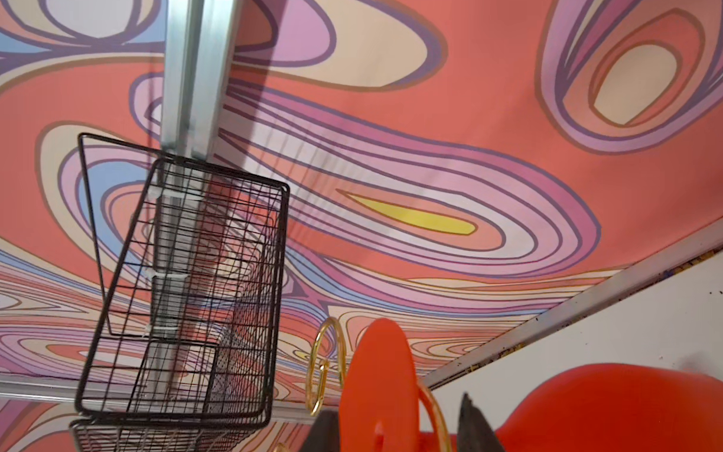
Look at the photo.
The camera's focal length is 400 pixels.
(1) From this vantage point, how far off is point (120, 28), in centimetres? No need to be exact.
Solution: approx. 26 centimetres
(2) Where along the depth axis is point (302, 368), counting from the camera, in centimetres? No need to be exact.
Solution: approx. 80 centimetres
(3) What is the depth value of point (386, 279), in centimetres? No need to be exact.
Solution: approx. 50 centimetres
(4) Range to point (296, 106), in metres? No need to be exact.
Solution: approx. 0.30 metres
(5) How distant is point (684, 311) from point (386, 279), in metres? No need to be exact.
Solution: approx. 0.31 metres
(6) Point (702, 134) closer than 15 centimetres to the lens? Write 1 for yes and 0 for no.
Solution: 0
